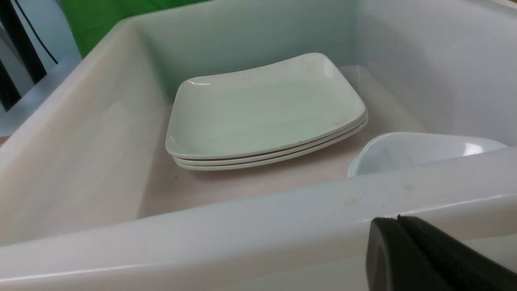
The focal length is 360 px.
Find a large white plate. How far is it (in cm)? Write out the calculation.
Location: (255, 111)
Opposite edges: (168, 128), (353, 89)
Size in the image = sqrt((353 - 168)^2 + (128 - 89)^2) = 189 px
Physical size: about 23.2 cm
Depth = focal length * physical size / size in the image = 360 * 23.2 / 189 = 44.2 cm
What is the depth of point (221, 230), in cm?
14.8
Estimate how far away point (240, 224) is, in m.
0.149
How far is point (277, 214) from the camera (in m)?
0.150
